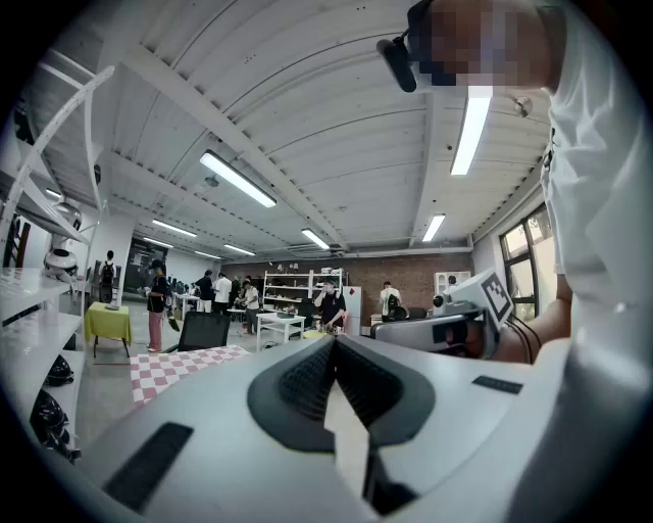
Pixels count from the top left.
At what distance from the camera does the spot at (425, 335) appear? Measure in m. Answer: approximately 0.139 metres
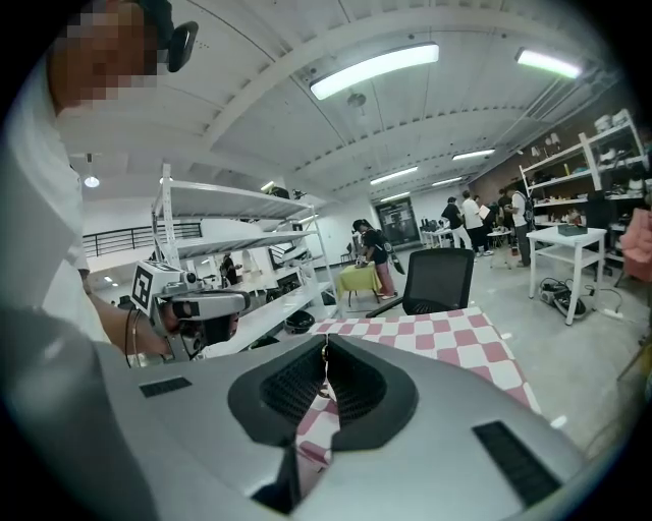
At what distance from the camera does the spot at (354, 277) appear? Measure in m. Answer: approximately 2.585 metres
